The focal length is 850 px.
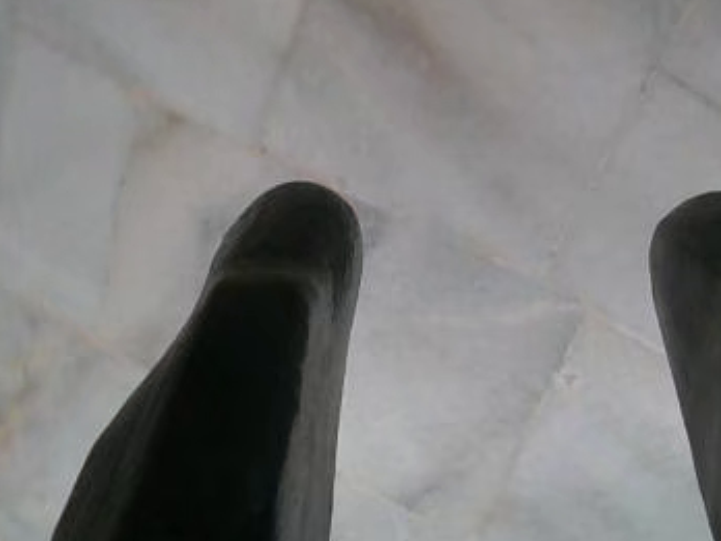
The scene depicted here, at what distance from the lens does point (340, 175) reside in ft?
2.314

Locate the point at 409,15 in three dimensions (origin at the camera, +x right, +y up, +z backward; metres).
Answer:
(0.037, 0.197, -0.651)

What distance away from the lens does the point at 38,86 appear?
2.675 ft

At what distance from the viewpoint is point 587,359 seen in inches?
26.18

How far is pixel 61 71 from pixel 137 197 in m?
0.136

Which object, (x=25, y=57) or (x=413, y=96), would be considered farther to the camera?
(x=25, y=57)

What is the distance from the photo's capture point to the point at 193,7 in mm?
722

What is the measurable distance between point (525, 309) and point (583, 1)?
0.241m

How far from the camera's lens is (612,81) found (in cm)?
60.5

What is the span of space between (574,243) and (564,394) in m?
0.123

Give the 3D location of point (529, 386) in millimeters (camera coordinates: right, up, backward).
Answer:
(135, -93, -689)

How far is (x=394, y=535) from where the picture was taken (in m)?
0.775

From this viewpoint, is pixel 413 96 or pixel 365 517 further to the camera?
pixel 365 517

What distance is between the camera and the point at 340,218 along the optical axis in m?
0.101

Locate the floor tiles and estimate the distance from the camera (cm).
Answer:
[465, 5], 63.2 cm

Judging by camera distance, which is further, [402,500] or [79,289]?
[79,289]

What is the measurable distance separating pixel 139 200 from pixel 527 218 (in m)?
0.355

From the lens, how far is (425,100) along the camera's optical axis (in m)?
0.662
